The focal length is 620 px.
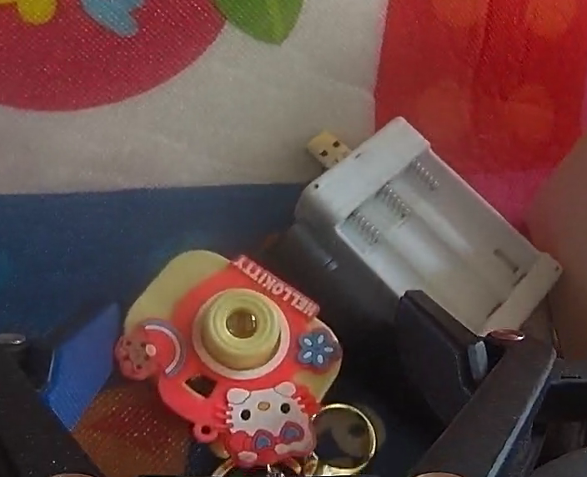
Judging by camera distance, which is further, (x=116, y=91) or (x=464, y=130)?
(x=464, y=130)

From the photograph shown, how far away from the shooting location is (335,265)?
18.3cm

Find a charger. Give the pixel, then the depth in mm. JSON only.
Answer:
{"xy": [408, 228], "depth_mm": 194}

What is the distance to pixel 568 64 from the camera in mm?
230

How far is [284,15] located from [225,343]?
104 mm

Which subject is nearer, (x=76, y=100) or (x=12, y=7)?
(x=12, y=7)

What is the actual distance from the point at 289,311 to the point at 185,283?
0.092 ft

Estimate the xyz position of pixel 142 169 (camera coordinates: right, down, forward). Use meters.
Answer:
(-0.049, -0.022, 0.200)

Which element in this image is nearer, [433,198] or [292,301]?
[292,301]

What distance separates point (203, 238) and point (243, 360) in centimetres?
5.4

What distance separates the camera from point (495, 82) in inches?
8.85

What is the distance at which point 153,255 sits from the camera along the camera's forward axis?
0.621 feet

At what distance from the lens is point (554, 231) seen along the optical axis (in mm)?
194

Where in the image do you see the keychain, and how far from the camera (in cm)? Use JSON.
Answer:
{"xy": [233, 362], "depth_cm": 15.3}

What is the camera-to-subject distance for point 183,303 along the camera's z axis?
6.27 inches

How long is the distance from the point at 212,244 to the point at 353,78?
74mm

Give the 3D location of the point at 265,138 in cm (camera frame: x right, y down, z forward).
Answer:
(-0.9, -3.4, 20.8)

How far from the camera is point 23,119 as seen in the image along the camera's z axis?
7.21 inches

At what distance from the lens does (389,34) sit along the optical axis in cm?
20.2
